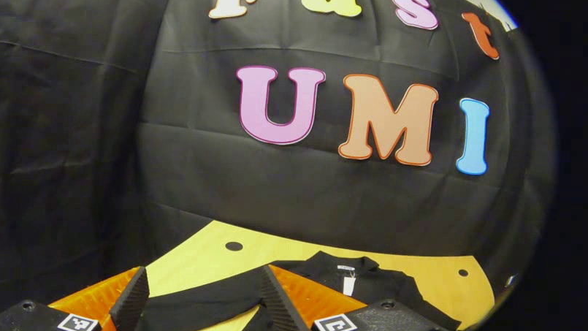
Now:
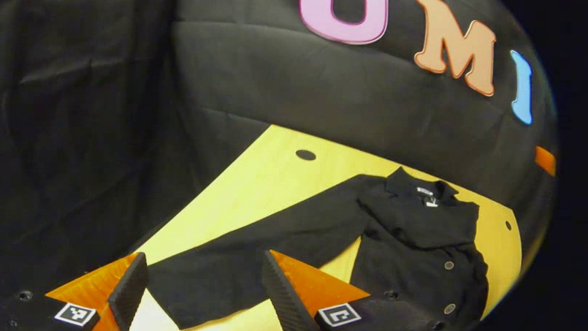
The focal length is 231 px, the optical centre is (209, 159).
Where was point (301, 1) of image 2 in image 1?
[241, 105]
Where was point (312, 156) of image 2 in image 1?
[240, 247]
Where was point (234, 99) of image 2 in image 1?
[183, 196]
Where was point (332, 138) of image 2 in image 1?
[265, 230]
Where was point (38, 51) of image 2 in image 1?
[26, 149]
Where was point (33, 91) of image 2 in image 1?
[21, 180]
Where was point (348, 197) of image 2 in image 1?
[253, 282]
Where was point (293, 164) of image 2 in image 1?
[220, 253]
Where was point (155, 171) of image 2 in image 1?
[116, 251]
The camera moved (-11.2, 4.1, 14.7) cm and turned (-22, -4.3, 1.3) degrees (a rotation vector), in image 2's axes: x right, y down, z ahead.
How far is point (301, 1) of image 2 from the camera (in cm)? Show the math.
Same point in image 1: (241, 105)
Lens distortion: too large to triangulate
Depth by eye ~ 49.2 cm
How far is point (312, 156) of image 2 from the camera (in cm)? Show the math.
Same point in image 1: (240, 247)
Lens distortion: too large to triangulate
Depth by eye ~ 51.3 cm
